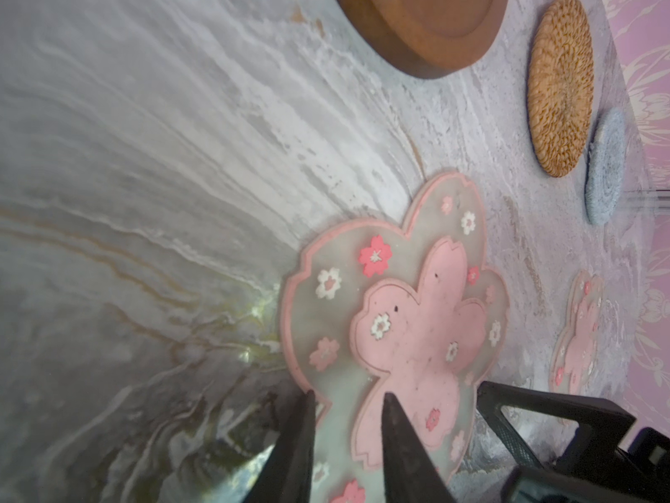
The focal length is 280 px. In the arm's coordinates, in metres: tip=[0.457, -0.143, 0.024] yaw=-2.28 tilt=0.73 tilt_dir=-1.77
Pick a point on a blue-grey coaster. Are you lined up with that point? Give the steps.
Blue-grey coaster: pixel (608, 147)
Going straight down, the gripper lands at: (330, 394)
Gap right in the picture ≈ 0.313 m
Gap up in the picture ≈ 0.113 m
Picture right, in the arm's axes = (cos(yaw), sin(yaw)) = (cos(-2.28), sin(-2.28)) = (-0.651, -0.759)
Picture up, in the arm's axes = (-sin(yaw), cos(yaw)) = (0.759, -0.651)
Move = gap right × picture right + gap up × picture up = 0.313 × (-0.651, -0.759) + 0.113 × (0.759, -0.651) = (-0.118, -0.311) m
New position = tip + move = (0.457, -0.143) + (-0.118, -0.311) = (0.339, -0.454) m
Length of the move = √((-0.118)² + (-0.311)²) = 0.333 m
Lined up (within 0.02 m)? 0.333 ≥ 0.02, so no
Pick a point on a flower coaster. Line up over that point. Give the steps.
Flower coaster: pixel (395, 306)
Going straight down, the gripper lands at: (330, 394)
Gap right in the picture ≈ 0.032 m
Gap up in the picture ≈ 0.024 m
Picture right, in the arm's axes = (cos(yaw), sin(yaw)) = (cos(-2.28), sin(-2.28)) = (-0.651, -0.759)
Picture up, in the arm's axes = (-sin(yaw), cos(yaw)) = (0.759, -0.651)
Move = gap right × picture right + gap up × picture up = 0.032 × (-0.651, -0.759) + 0.024 × (0.759, -0.651) = (-0.003, -0.040) m
New position = tip + move = (0.457, -0.143) + (-0.003, -0.040) = (0.454, -0.183) m
Length of the move = √((-0.003)² + (-0.040)²) = 0.040 m
Already lined up (within 0.02 m)? 0.040 ≥ 0.02, so no
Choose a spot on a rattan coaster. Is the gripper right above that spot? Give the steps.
Rattan coaster: pixel (560, 68)
Going straight down, the gripper lands at: (330, 394)
Gap right in the picture ≈ 0.179 m
Gap up in the picture ≈ 0.146 m
Picture right, in the arm's axes = (cos(yaw), sin(yaw)) = (cos(-2.28), sin(-2.28)) = (-0.651, -0.759)
Picture up, in the arm's axes = (-sin(yaw), cos(yaw)) = (0.759, -0.651)
Move = gap right × picture right + gap up × picture up = 0.179 × (-0.651, -0.759) + 0.146 × (0.759, -0.651) = (-0.006, -0.231) m
New position = tip + move = (0.457, -0.143) + (-0.006, -0.231) = (0.451, -0.374) m
Length of the move = √((-0.006)² + (-0.231)²) = 0.231 m
Lined up (within 0.02 m)? 0.231 ≥ 0.02, so no
